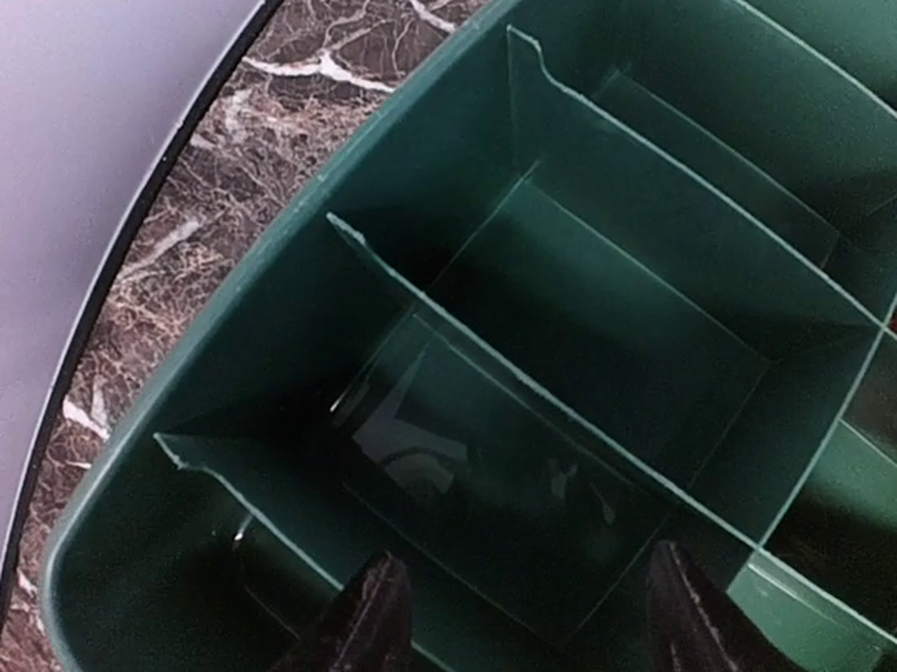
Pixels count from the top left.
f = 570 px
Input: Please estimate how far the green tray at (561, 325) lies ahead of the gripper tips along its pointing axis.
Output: about 9.9cm
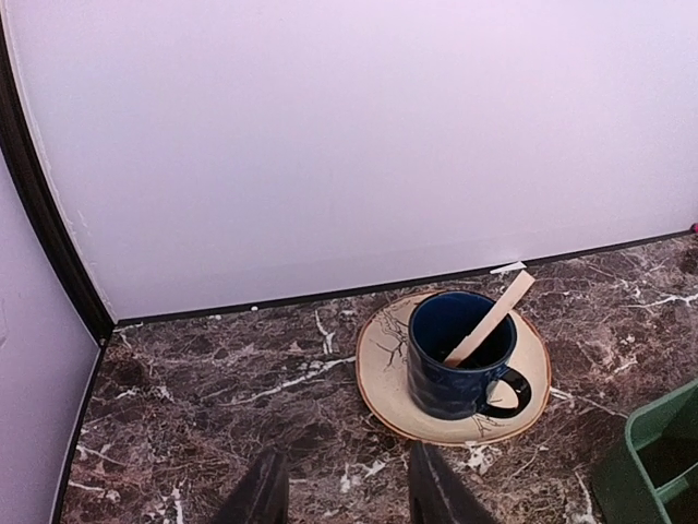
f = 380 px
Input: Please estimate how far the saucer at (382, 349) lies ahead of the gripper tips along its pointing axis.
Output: about 24.9cm
